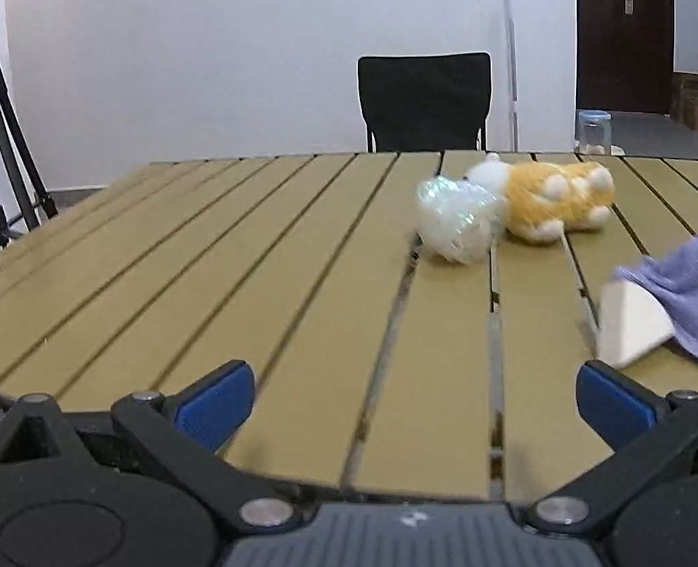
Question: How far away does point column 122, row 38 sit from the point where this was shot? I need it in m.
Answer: It's roughly 1.89 m from the lens.

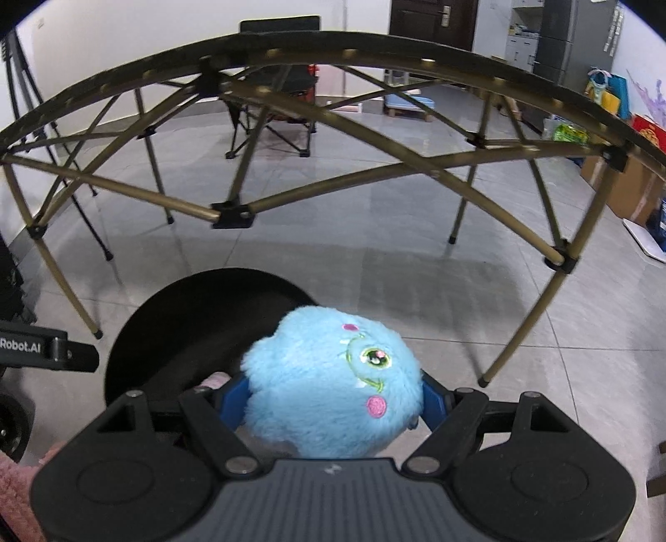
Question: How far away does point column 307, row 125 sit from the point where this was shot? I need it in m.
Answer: It's roughly 1.33 m from the lens.

